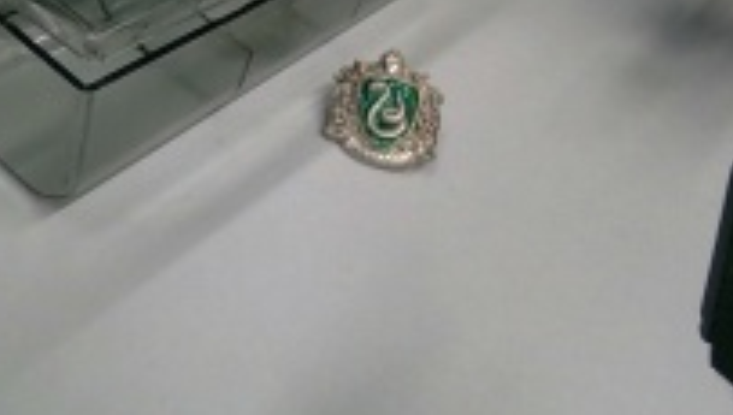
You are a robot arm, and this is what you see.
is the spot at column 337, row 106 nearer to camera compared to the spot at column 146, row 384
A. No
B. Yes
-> A
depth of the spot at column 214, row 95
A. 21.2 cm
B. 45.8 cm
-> A
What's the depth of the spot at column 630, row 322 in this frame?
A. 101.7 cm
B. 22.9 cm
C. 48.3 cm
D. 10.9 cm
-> B
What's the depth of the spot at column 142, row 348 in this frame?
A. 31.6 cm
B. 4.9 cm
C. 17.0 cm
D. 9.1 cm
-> C
